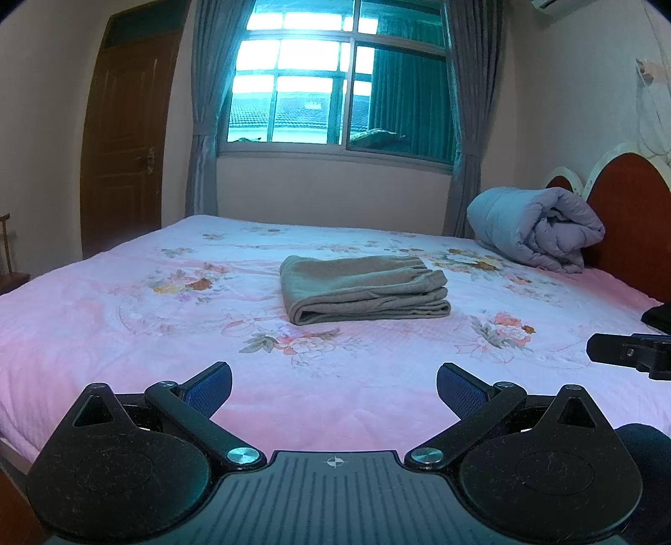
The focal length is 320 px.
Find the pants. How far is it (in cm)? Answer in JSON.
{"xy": [364, 289], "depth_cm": 51.2}
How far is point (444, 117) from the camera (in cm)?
188.1
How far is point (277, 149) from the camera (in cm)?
180.5
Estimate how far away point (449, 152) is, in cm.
195.6
